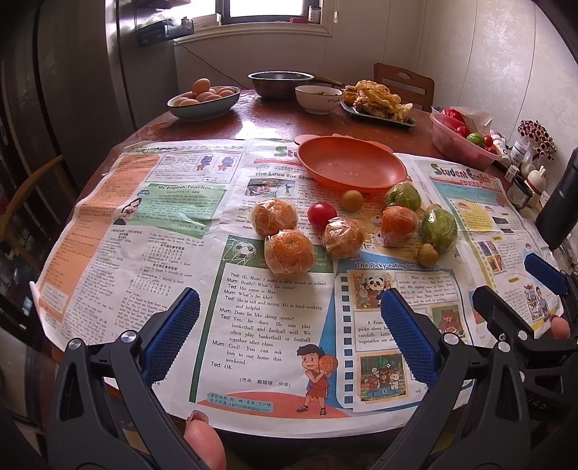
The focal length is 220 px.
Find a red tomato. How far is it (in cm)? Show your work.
Location: (320, 213)
Edge pixels: (311, 224), (330, 205)
Size in the image = √((330 - 311)² + (224 - 205)²) = 27 px
Actual size ≈ 2.7 cm
Distance from the camera = focal length × actual size / size in the image = 220 × 2.7 / 27 = 22.0 cm
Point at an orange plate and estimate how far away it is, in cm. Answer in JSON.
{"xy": [342, 163], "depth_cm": 31.7}
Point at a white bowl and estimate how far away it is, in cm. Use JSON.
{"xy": [316, 98], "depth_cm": 43.3}
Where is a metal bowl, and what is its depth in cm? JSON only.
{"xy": [271, 85], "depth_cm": 49.3}
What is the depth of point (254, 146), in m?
0.341
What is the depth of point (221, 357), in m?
0.141
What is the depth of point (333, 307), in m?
0.175
